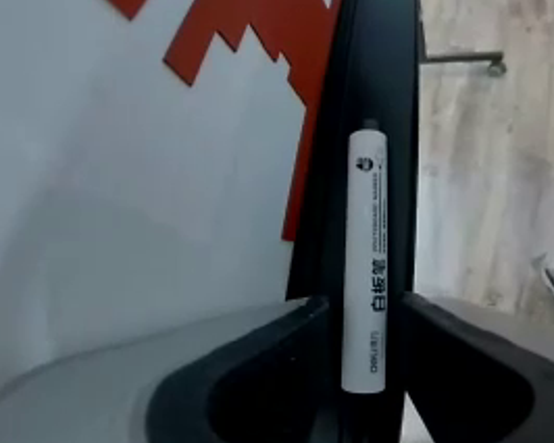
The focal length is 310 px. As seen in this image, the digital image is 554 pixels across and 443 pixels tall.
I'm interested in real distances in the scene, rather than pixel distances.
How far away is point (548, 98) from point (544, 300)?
628mm

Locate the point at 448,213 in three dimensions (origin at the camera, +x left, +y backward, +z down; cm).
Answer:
(-47.5, -80.2, -0.6)

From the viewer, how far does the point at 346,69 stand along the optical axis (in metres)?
0.143

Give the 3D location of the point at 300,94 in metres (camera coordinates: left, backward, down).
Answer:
(-0.009, -0.123, -0.052)

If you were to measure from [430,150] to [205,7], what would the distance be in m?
0.929

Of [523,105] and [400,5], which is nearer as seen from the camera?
[400,5]

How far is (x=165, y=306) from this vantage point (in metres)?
0.092

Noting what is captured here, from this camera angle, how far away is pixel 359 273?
10.8 centimetres

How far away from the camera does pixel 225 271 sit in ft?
0.331

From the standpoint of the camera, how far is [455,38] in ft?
2.858

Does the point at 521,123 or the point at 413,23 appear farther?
the point at 521,123

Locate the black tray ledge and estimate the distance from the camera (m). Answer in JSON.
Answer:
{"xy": [382, 28], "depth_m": 0.140}

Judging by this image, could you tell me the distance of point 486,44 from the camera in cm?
81.4

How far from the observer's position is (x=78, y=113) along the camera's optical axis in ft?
0.170

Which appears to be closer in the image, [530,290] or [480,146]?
[530,290]

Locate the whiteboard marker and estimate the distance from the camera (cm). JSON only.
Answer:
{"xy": [367, 256], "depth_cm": 10.7}

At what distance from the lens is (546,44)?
0.708m

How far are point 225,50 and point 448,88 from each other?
103.3 centimetres

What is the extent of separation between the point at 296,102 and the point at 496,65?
40.09 inches
